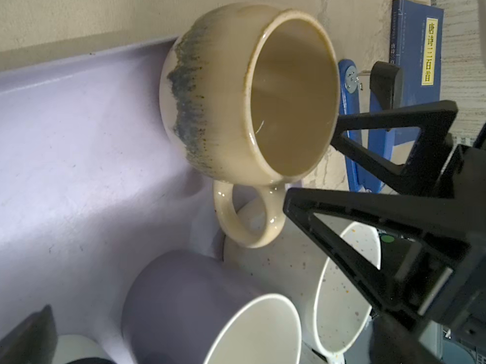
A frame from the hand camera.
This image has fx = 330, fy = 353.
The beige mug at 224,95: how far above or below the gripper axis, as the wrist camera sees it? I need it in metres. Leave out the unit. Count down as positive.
-0.039
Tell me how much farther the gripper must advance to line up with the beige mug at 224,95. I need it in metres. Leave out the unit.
0.085
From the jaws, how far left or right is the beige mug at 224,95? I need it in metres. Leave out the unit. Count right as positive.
0.005
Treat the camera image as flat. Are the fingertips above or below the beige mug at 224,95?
below
